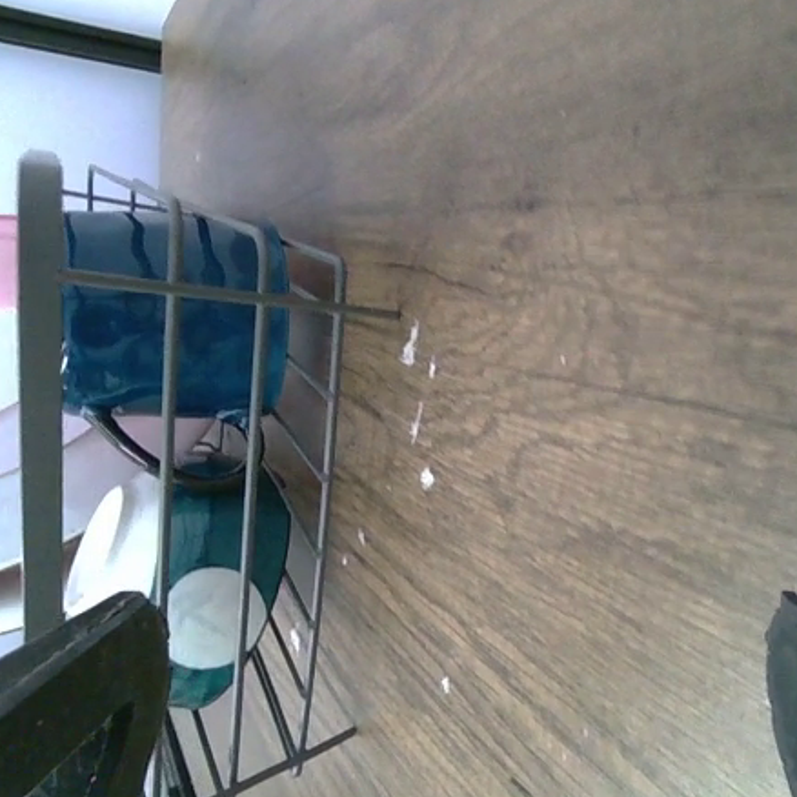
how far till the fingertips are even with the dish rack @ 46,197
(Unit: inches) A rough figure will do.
4 in

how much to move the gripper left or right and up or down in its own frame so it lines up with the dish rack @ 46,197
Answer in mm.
left: 105 mm, then up: 39 mm

